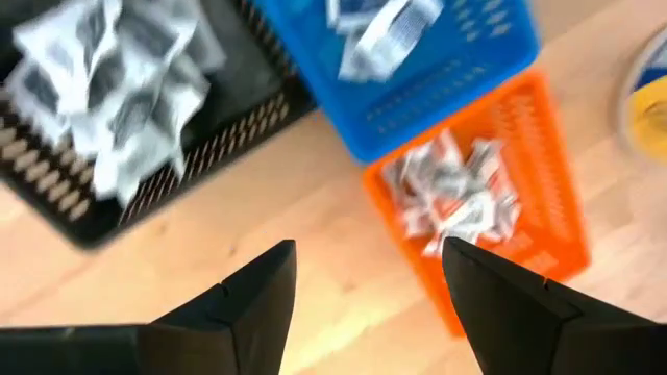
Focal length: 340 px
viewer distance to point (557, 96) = 247 mm.
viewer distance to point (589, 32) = 233 mm.
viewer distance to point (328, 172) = 241 mm.
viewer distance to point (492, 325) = 78 mm.
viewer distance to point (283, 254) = 92 mm.
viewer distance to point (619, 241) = 306 mm.
